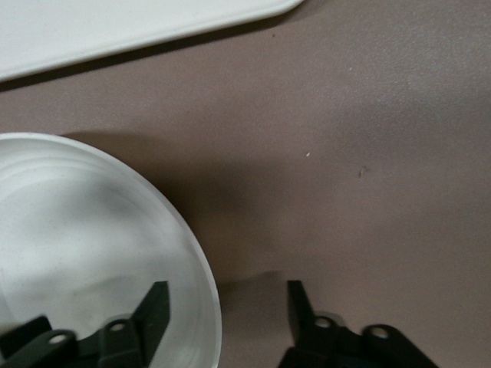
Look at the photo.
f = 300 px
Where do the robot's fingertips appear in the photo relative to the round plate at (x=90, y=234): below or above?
Below
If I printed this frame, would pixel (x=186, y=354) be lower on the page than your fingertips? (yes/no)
Yes
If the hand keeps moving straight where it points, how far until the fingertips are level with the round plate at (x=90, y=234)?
18 millimeters
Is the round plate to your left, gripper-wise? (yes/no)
Yes
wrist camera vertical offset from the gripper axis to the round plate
28 millimeters up
